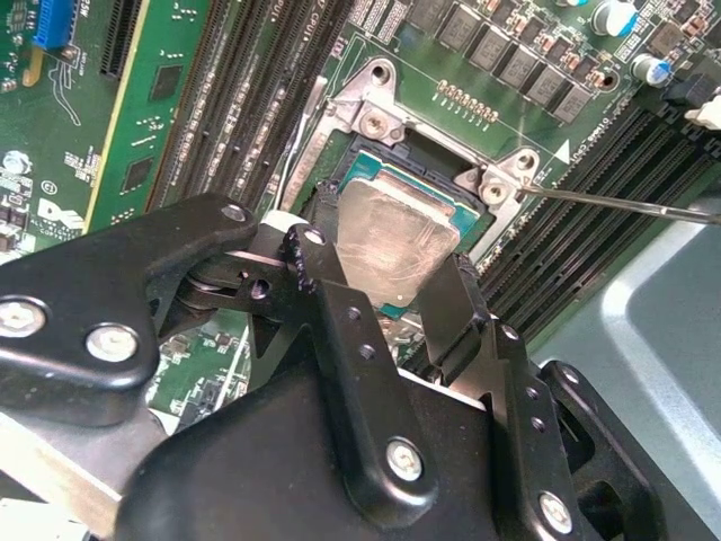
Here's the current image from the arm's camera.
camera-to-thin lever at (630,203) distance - 11.0 cm
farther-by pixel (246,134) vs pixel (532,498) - 7.6 cm
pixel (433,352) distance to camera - 13.3 cm
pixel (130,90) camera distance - 10.5 cm
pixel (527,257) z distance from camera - 16.9 cm
